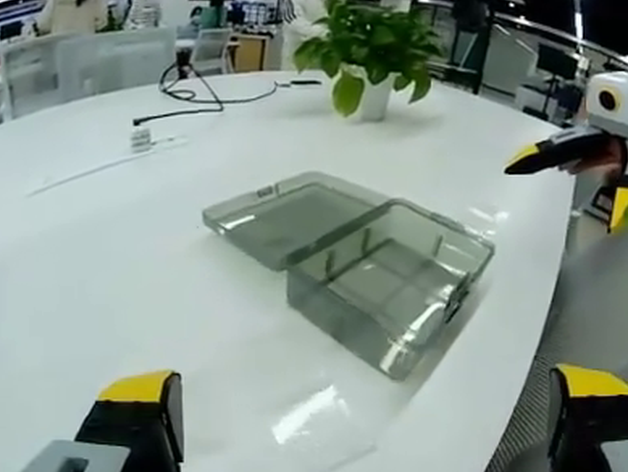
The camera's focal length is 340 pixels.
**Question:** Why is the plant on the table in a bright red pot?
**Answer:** The plant's pot is actually white, not bright red.

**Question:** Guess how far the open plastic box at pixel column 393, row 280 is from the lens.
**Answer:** around 311 millimeters

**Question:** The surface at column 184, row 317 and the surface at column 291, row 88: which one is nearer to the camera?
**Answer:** the surface at column 184, row 317

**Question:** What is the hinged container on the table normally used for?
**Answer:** It is normally used for storing and organising small items.

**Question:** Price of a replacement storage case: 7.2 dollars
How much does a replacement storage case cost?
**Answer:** 7.2 dollars

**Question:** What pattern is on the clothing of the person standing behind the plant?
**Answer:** The clothing has dark stripes on a white background.

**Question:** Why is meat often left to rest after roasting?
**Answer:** Resting lets the juices settle back through the meat, so less runs out when it is cut.

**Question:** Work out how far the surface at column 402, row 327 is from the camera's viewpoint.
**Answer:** around 262 millimeters

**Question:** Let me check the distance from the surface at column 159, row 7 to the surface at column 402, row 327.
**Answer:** around 4195 millimeters

